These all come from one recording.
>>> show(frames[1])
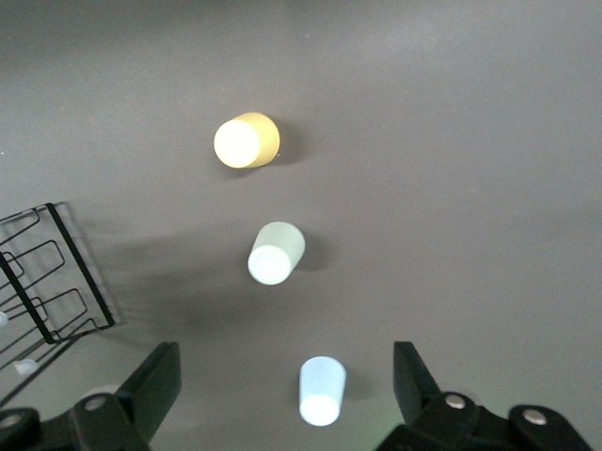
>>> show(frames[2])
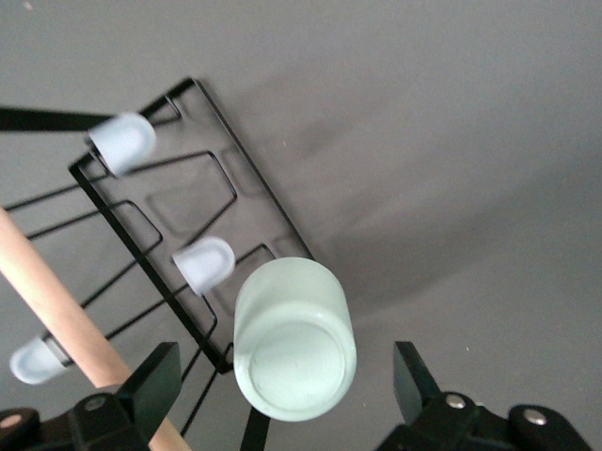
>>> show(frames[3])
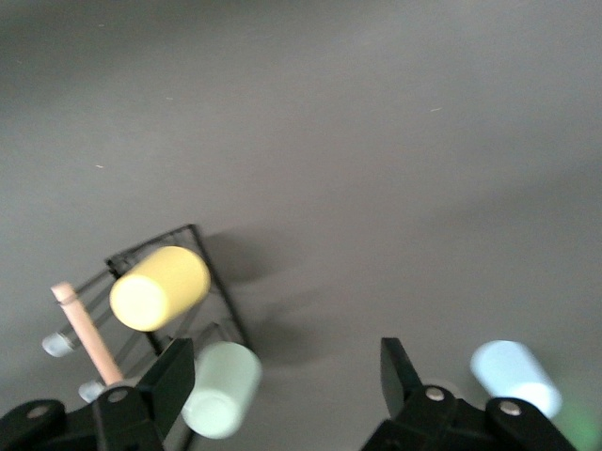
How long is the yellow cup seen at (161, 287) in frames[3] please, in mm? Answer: 117 mm.
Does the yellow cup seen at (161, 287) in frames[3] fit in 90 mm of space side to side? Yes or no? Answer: Yes.
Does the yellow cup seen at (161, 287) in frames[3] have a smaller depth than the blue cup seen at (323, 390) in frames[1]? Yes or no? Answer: Yes.
